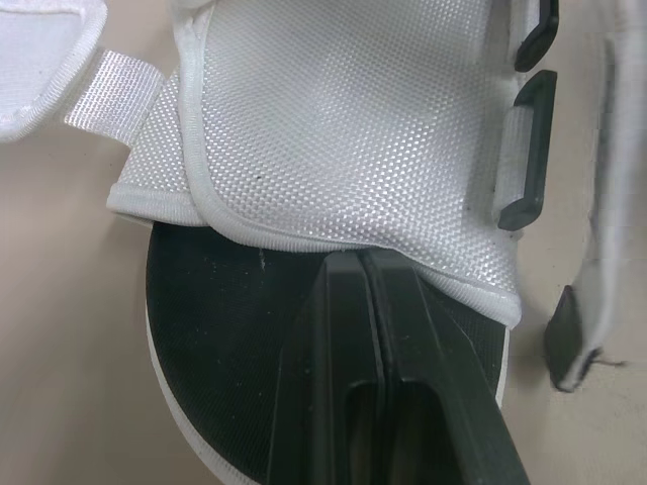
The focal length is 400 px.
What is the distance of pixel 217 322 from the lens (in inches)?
3.85

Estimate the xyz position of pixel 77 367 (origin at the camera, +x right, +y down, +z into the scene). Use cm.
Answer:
(-6.8, 3.4, 10.9)

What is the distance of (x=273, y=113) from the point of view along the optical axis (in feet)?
0.346

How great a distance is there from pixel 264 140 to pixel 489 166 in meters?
0.057

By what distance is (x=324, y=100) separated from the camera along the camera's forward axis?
4.12 inches

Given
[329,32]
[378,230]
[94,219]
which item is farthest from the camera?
[94,219]

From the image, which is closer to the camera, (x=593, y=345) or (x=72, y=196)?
(x=593, y=345)

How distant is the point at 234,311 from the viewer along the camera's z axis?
0.322ft

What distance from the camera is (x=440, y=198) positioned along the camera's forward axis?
0.309 ft

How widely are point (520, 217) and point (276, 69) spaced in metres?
0.075

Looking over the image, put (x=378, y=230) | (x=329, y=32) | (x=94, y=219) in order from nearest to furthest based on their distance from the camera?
(x=378, y=230) < (x=329, y=32) < (x=94, y=219)

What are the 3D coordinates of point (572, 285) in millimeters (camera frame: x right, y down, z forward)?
(63, 11, 101)

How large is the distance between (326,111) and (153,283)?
2.50 inches

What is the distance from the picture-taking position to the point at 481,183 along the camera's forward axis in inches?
3.82

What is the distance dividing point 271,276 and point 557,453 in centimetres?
7.7

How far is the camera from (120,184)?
110 mm

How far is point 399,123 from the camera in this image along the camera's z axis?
0.101 metres

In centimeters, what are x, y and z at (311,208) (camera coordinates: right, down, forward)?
(-0.3, -0.8, 9.2)

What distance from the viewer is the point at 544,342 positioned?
3.87 inches

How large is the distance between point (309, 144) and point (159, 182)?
0.137 feet

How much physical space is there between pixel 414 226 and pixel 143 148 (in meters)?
0.078

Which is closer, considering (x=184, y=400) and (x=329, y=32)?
(x=184, y=400)

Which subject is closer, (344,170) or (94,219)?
(344,170)
